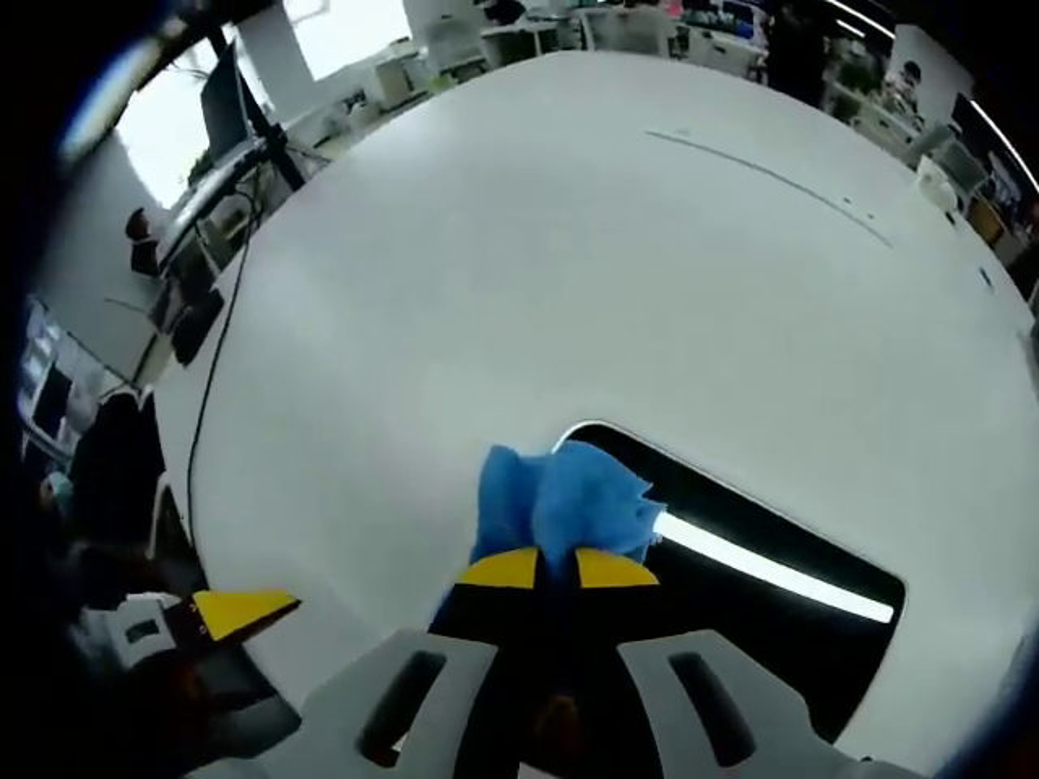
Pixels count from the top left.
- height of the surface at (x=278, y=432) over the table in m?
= 0.000
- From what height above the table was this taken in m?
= 0.149
